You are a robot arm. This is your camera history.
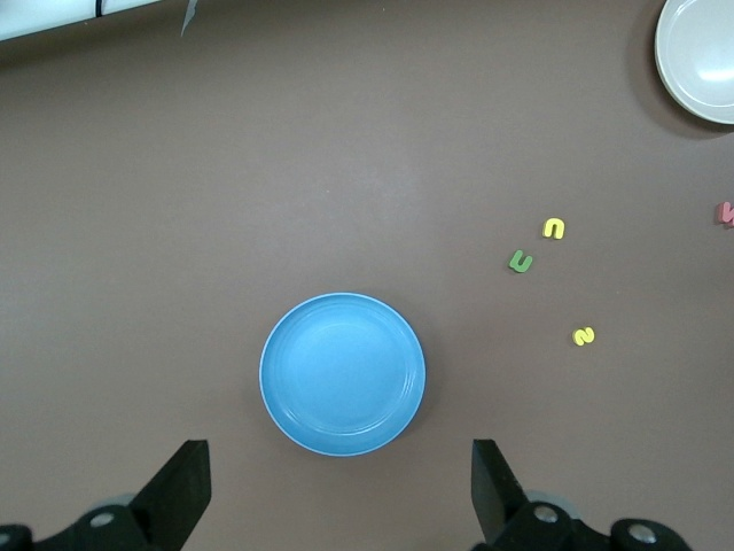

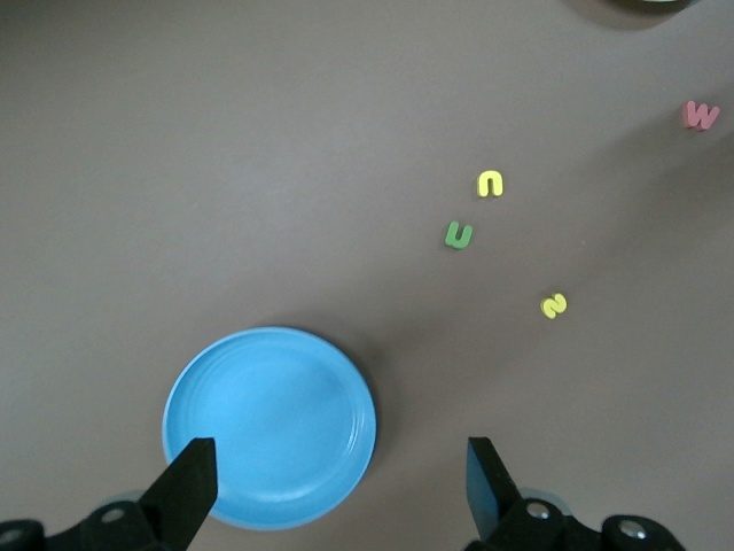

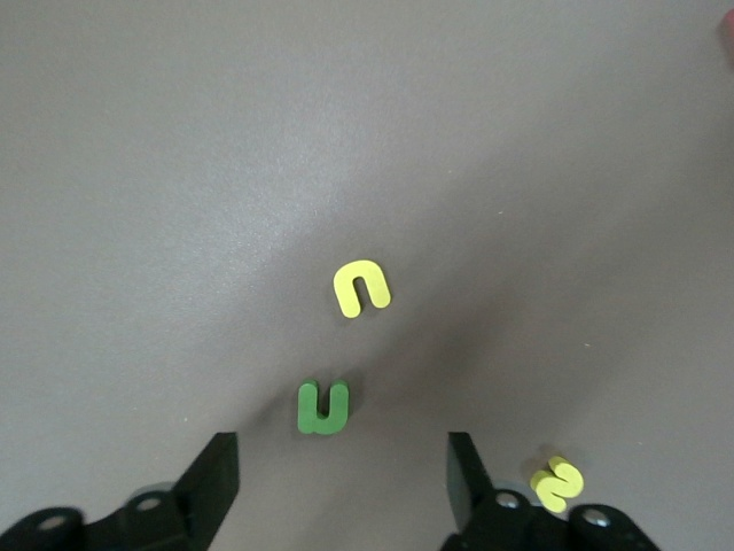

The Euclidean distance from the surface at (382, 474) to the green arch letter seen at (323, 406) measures 1.8 in.
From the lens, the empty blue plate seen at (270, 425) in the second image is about 17.3 in away.
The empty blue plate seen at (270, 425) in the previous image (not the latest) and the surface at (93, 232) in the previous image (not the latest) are 9.8 in apart.
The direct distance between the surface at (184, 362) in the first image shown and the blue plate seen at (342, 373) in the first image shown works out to 7.8 in.
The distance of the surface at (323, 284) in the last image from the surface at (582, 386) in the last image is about 5.5 in.
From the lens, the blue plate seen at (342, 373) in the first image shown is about 21.7 in away.
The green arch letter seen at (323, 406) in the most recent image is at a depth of 8.4 in.
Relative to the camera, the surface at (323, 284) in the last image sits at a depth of 8.2 in.
